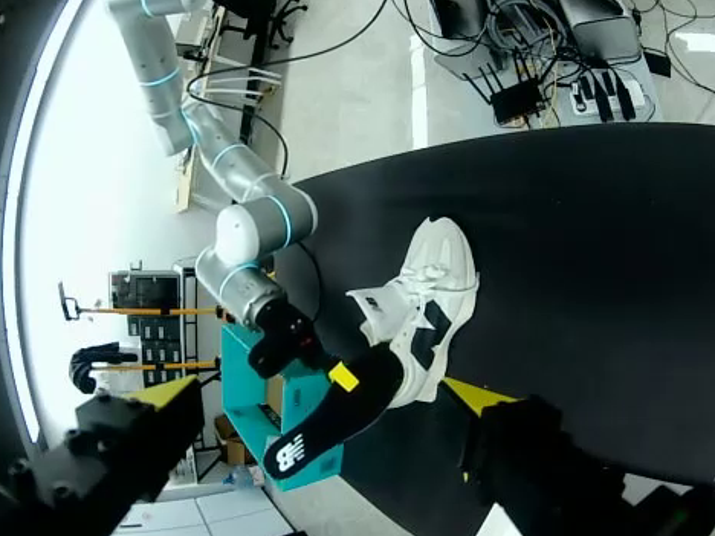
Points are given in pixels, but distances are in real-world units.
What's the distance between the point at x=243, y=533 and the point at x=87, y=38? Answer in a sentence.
Going straight from the point at x=243, y=533 to the point at x=87, y=38 covers 17.5 feet.
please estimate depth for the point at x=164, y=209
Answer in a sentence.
From the lens, the point at x=164, y=209 is about 8.9 feet away.
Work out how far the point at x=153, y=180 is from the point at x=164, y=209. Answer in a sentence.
Going straight from the point at x=153, y=180 to the point at x=164, y=209 covers 1.1 feet.
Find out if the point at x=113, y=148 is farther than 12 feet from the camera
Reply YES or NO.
NO.
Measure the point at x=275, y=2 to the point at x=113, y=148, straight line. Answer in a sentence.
The distance separating the point at x=275, y=2 and the point at x=113, y=148 is roughly 7.6 feet.
